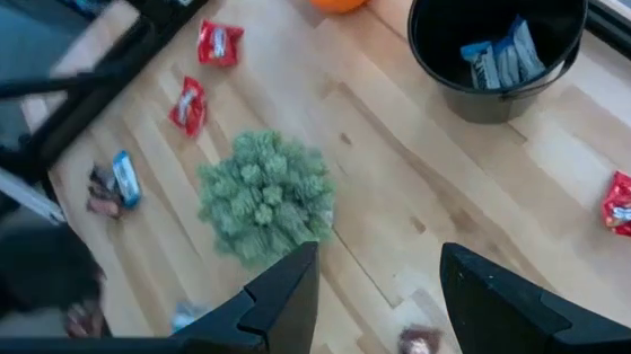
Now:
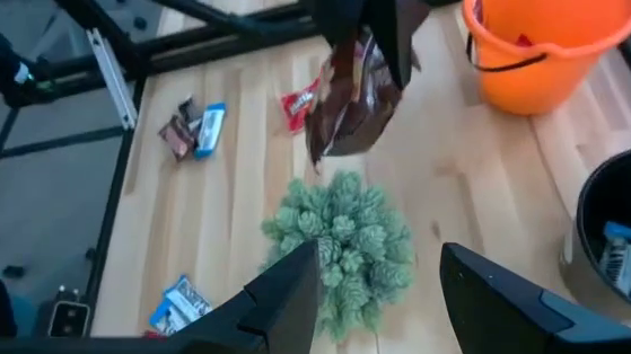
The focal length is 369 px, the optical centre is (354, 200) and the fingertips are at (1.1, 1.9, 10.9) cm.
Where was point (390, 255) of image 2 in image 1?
[302, 173]
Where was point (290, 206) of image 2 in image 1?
[205, 186]
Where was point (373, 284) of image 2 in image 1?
[304, 204]
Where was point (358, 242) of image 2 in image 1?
[269, 178]
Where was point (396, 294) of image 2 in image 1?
[326, 200]
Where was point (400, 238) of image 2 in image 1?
[300, 156]
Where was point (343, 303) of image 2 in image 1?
[288, 230]
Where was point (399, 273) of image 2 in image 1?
[313, 181]
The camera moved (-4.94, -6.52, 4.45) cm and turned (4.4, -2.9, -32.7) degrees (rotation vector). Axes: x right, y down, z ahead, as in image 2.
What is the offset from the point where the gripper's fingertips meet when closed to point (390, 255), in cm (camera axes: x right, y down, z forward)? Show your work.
In image 1: (302, 173)
Lens distortion: small
With the camera's turn undone = (302, 173) rotated by (-4.4, 2.9, 32.7) degrees = (335, 182)
Disparity in y = 182 - 255 = -73 px
Pixels from centre = 182 - 200 = -18 px
Depth = (focal length · move down - pixels from centre · move ahead) / disparity = (369 · (-6.52) - (-18) · 4.45) / (-73) = (-2405.88 - (-80.1)) / (-73) = -2325.78 / (-73) = 31.9 cm
Right of the camera = (x - centre x) · depth / focal length = (390 - 354) · 31.9 / 369 = 3.1 cm
Down from the camera = (y - centre y) · depth / focal length = (255 - 200) · 31.9 / 369 = 4.8 cm
Offset = (right, down, depth) - fingertips = (3.1, 4.8, 31.9) - (1.1, 1.9, 10.9) = (2.0, 2.9, 21.0) cm
Between the fingers? no
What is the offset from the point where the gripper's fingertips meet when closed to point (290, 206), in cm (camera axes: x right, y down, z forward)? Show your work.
In image 1: (205, 186)
Lens distortion: small
With the camera's turn undone = (205, 186) rotated by (-4.4, 2.9, 32.7) degrees = (249, 142)
Disparity in y = 142 - 206 = -64 px
Pixels from centre = 142 - 200 = -58 px
Depth = (focal length · move down - pixels from centre · move ahead) / disparity = (369 · (-6.52) - (-58) · 4.45) / (-64) = (-2405.88 - (-258.1)) / (-64) = -2147.78 / (-64) = 33.6 cm
Right of the camera = (x - centre x) · depth / focal length = (290 - 354) · 33.6 / 369 = -5.8 cm
Down from the camera = (y - centre y) · depth / focal length = (206 - 200) · 33.6 / 369 = 0.5 cm
Offset = (right, down, depth) - fingertips = (-5.8, 0.5, 33.6) - (1.1, 1.9, 10.9) = (-6.9, -1.4, 22.7) cm
Between the fingers? no
